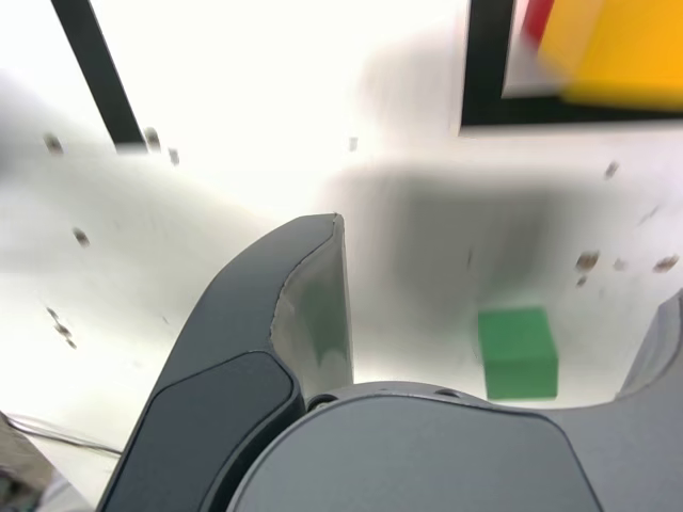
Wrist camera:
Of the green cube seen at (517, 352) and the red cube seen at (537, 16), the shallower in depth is the red cube.
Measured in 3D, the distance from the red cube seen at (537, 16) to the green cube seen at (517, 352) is 6.7 in.
